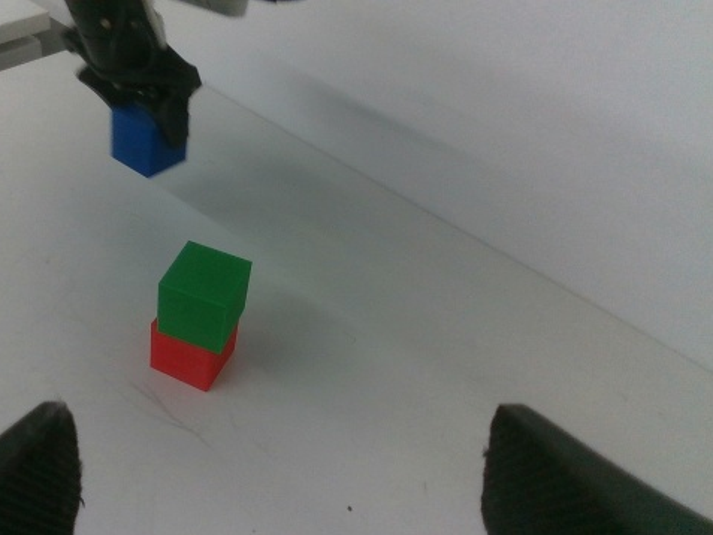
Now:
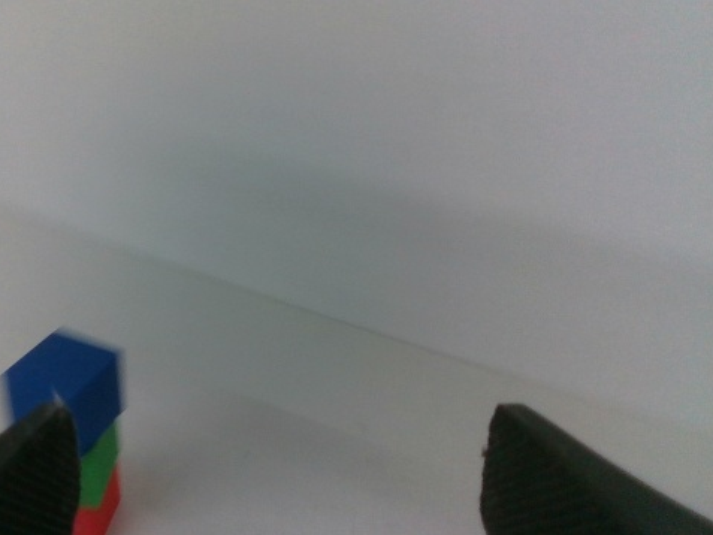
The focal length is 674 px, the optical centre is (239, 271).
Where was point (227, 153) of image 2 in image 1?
[390, 39]
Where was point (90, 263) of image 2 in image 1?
[223, 128]
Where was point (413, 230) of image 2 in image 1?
[569, 159]
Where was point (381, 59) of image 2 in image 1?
out of view
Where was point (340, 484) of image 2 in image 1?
[433, 390]
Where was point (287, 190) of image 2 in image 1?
[443, 91]
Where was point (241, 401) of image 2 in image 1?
[350, 292]
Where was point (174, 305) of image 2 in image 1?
[299, 186]
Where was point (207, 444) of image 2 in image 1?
[312, 324]
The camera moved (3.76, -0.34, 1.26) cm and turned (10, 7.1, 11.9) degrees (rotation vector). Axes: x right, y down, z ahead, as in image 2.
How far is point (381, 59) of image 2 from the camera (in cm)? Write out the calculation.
In image 1: out of view, so can't triangulate
Depth: about 57.5 cm
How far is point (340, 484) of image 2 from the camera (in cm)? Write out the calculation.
In image 1: (433, 390)
Lens distortion: small
Without the rotation = (433, 390) rotated by (-10, -7.1, -11.9) degrees = (384, 475)
Parallax in x = 384 - 340 = 44 px
Pixels from centre = 384 - 239 = 145 px
Depth = (focal length * move right - pixels from centre * move ahead) / parallax = (674 * 3.76 - 145 * 1.26) / 44 = (2534.24 - 182.7) / 44 = 2351.54 / 44 = 53.4 cm
